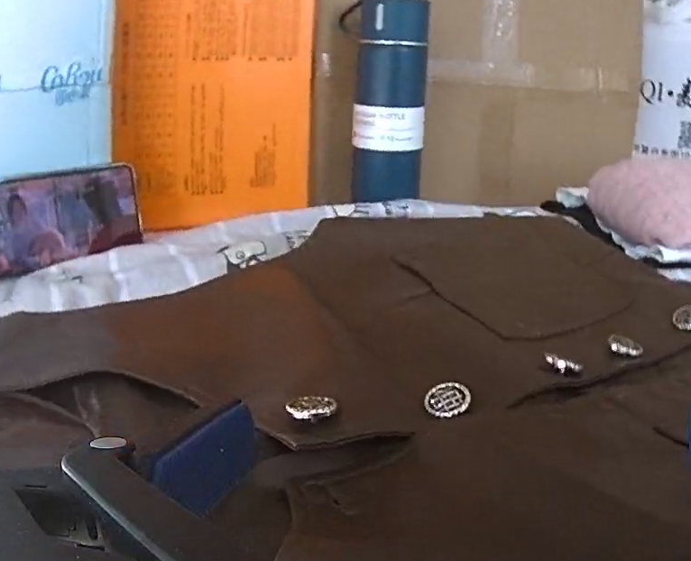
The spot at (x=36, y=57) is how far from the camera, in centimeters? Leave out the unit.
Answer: 44.8
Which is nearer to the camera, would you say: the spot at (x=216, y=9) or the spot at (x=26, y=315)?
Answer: spot at (x=26, y=315)
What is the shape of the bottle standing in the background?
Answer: Tall and cylindrical
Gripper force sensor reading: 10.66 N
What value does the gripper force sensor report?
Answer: The gripper force sensor reports 10.66 N.
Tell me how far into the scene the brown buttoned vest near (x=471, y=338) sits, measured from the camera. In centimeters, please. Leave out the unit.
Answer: 34.2
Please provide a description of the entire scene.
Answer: A brown garment with ornate metallic buttons is spread out in the foreground, with part of a black gripper with a dark blue pad visible at the lower left. Behind it are a patterned white cloth, a phone with its screen lit, a dark blue bottle and a folded pink item. Cardboard, an orange printed sheet and a light blue box stand in the background.
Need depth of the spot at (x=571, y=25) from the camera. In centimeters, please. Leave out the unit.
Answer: 67.0
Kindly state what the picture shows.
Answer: The picture shows a brown garment with decorative metallic buttons laid flat in front of a bottle, a phone and several boxes or packages.
